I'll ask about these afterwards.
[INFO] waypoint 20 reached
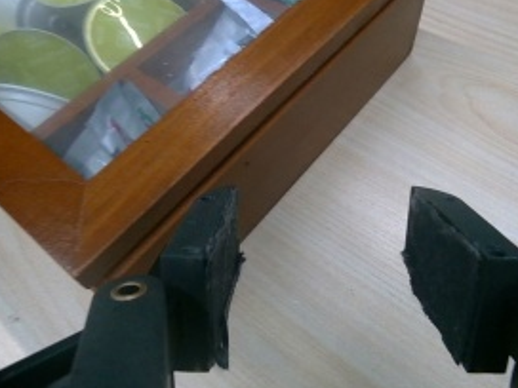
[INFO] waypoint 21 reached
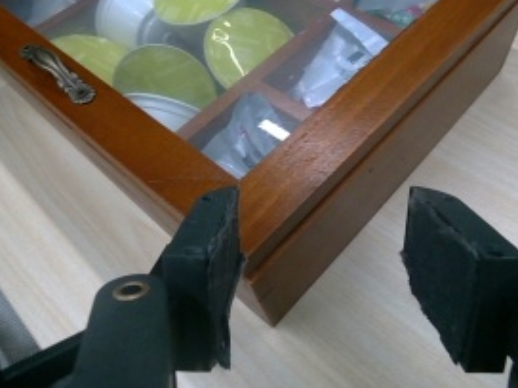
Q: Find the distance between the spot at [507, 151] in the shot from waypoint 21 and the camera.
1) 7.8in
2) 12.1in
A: 1) 7.8in
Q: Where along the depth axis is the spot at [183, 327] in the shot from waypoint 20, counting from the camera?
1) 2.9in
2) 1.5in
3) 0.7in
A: 1) 2.9in
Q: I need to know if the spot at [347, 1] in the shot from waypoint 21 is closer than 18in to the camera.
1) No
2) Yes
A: 2) Yes
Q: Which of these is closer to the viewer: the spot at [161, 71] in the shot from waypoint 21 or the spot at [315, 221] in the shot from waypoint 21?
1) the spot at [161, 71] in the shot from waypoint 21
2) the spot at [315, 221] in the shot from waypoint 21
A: 2) the spot at [315, 221] in the shot from waypoint 21
